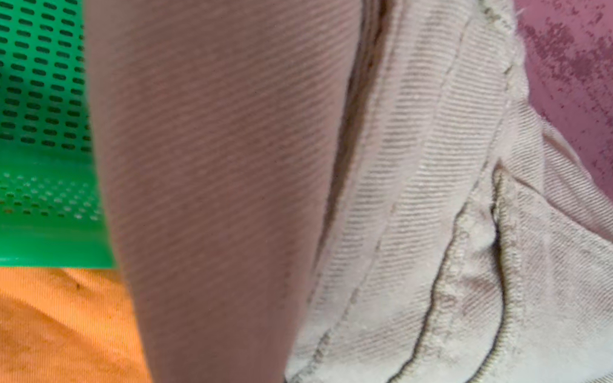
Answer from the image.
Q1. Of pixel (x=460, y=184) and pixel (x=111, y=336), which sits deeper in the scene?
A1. Pixel (x=111, y=336).

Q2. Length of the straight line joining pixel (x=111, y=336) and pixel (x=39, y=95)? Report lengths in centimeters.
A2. About 15 cm.

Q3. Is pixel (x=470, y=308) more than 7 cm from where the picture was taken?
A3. Yes.

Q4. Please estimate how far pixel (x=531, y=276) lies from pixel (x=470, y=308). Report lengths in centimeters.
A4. About 4 cm.

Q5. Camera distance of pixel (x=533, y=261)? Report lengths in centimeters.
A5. About 18 cm.

